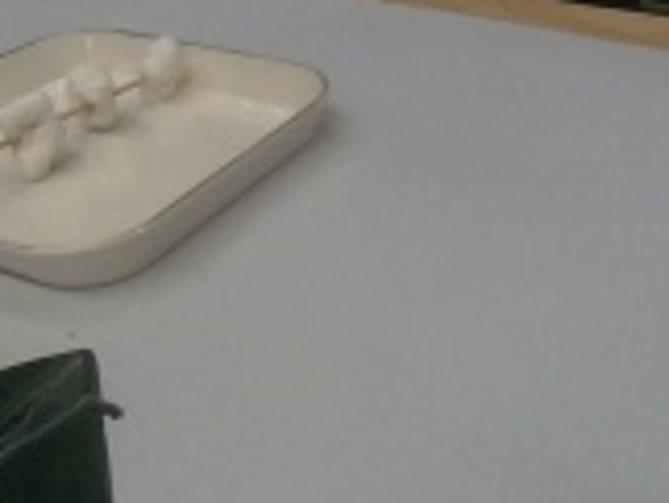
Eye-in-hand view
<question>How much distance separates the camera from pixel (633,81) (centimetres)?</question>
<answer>39.1</answer>
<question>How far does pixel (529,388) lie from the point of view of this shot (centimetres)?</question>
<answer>23.4</answer>
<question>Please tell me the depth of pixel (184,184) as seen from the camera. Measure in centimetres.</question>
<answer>34.1</answer>
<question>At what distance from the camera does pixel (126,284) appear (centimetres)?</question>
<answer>29.4</answer>
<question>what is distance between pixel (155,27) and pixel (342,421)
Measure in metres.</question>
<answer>0.312</answer>
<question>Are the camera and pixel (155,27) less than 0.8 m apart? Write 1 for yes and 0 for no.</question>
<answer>1</answer>
